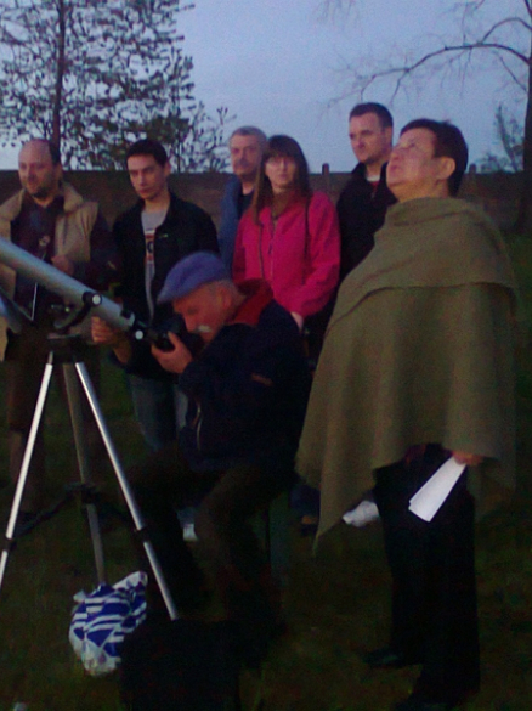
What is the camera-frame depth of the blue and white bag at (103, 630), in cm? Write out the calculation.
Edge pixels: (103, 582), (103, 675)
Real size across the view ~ 34.8 cm
Size in the image = 675 - 582 = 93 px
Focal length ~ 860 px
Depth = focal length * real size / size in the image = 860 * 34.8 / 93 = 321.8 cm
